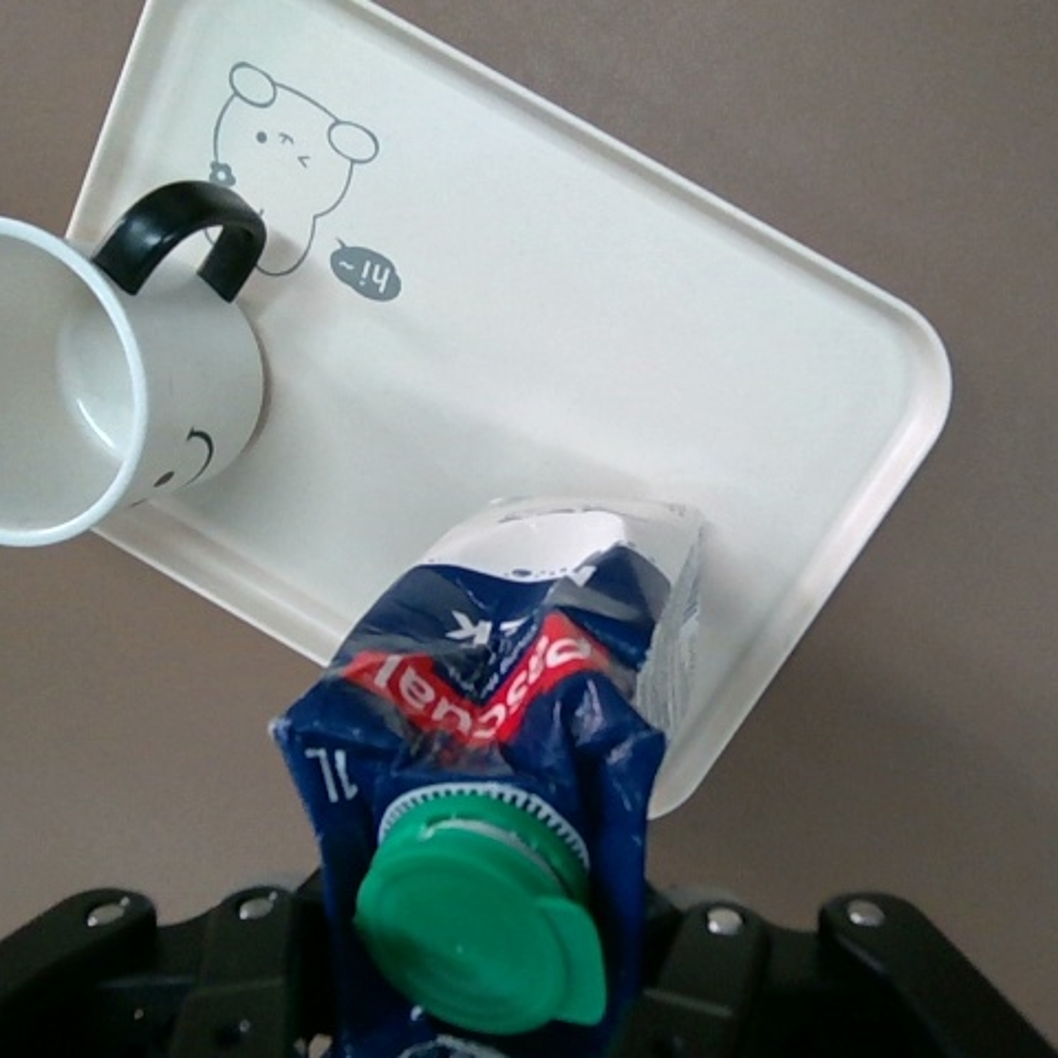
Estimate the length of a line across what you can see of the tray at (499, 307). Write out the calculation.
Actual span ≈ 22.5 cm
Opposite edges: (299, 649), (594, 129)
Span in pixels = √((594 − 299)² + (649 − 129)²) = 598 px
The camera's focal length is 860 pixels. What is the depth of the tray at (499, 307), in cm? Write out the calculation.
Depth = focal length × actual span / span in pixels = 860 × 22.5 / 598 = 32.4 cm
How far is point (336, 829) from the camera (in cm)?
12.1
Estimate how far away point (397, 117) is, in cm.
29.7
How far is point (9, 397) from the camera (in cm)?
30.0
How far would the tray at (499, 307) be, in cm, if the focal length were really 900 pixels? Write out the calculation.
Depth = focal length × actual span / span in pixels = 900 × 22.5 / 598 = 33.9 cm
